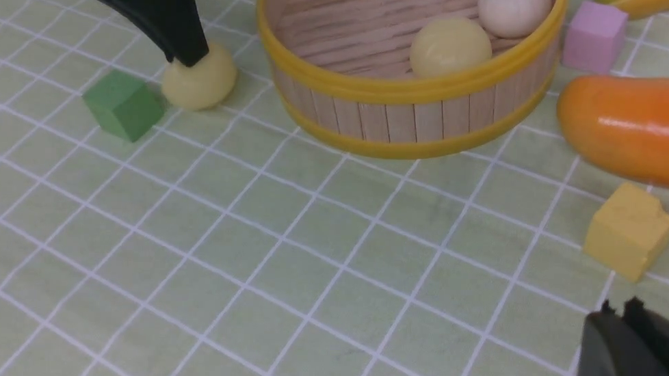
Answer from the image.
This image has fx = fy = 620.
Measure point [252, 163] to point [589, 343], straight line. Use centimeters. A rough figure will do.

37 centimetres

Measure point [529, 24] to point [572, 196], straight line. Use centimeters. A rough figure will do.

13 centimetres

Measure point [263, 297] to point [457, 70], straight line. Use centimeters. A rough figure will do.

19 centimetres

